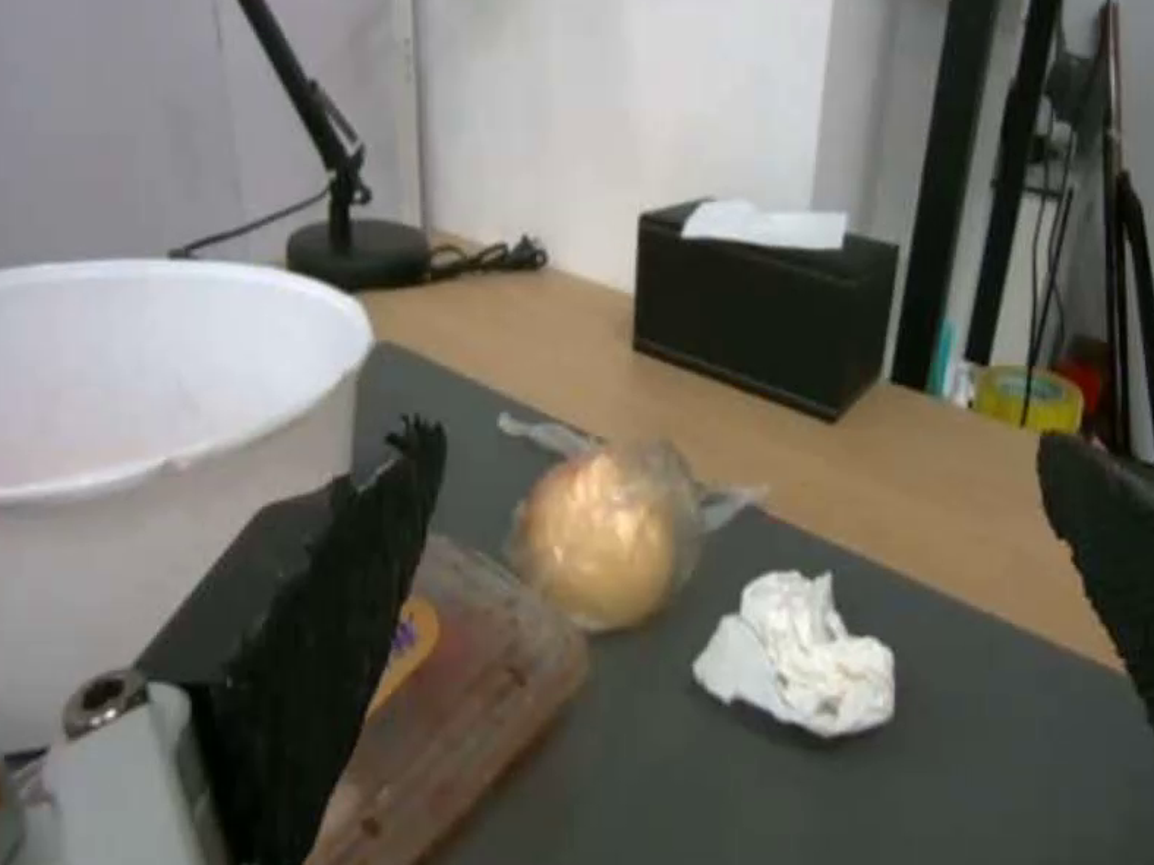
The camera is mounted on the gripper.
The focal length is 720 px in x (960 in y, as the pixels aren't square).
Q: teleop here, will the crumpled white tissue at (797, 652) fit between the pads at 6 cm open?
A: no
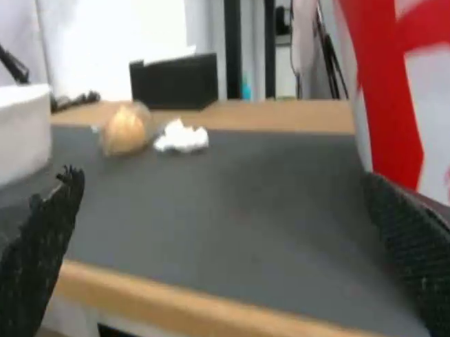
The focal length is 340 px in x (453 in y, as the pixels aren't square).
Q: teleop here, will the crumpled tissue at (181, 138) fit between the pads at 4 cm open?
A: no
